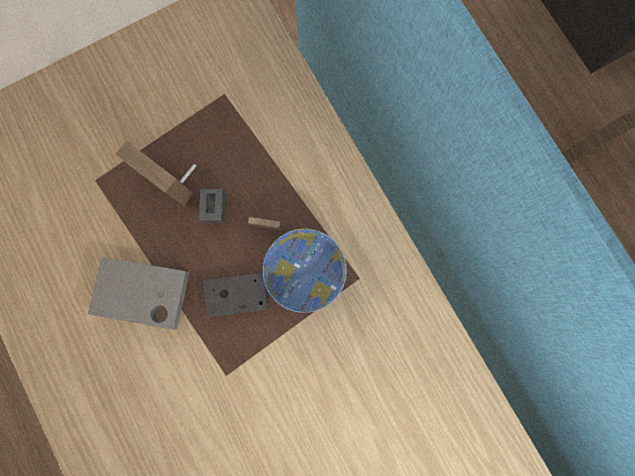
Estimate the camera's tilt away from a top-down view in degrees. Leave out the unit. 8
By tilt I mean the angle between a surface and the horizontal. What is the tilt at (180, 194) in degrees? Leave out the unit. 90
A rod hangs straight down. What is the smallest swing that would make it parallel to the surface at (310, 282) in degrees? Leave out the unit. 90
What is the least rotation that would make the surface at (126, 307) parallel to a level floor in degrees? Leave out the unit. 0
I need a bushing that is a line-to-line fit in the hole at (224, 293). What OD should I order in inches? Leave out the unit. 0.8
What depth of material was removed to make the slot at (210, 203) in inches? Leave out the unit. 0.6
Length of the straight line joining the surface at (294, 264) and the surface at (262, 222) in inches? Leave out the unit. 4.8
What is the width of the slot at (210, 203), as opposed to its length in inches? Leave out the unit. 0.8
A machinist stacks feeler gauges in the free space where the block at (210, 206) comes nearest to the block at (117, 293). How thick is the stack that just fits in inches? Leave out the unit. 4.8
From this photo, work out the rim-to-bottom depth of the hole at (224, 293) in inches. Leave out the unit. 0.4
